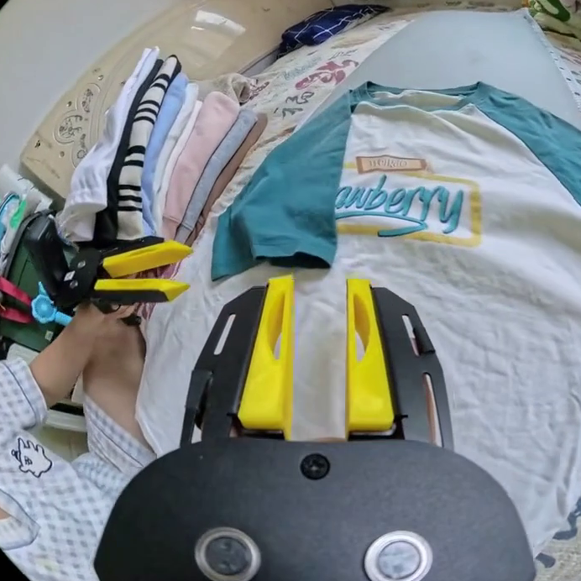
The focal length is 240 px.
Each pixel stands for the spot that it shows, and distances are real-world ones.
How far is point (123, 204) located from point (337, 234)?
38.1 centimetres

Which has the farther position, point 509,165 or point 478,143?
point 478,143

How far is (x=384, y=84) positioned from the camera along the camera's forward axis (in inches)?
14.61

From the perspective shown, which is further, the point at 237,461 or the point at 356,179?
the point at 356,179

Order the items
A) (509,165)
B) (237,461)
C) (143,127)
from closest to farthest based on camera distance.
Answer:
(237,461)
(509,165)
(143,127)

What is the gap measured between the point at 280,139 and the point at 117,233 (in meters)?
0.43

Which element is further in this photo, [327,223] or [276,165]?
[276,165]

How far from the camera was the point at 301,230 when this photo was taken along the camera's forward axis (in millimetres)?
302

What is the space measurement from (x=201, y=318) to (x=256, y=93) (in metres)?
0.98

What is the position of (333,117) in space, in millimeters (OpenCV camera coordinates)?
(78, -344, 392)

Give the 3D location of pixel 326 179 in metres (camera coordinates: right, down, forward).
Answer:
(0.051, -0.165, 0.327)

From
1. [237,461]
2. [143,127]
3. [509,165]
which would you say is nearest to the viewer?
[237,461]

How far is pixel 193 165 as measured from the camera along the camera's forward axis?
47.8cm

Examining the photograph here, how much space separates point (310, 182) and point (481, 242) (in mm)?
252

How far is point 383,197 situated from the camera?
26.2 cm

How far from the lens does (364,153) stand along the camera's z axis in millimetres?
311

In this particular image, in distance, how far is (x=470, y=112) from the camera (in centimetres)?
22.5

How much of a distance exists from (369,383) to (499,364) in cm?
16.8

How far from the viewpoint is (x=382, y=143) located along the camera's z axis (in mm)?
300

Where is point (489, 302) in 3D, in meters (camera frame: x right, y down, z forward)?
(0.174, 0.012, 0.161)

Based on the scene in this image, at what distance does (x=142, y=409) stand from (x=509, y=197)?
0.65m

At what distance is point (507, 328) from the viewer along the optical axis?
0.14 metres

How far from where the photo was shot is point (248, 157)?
56.7cm
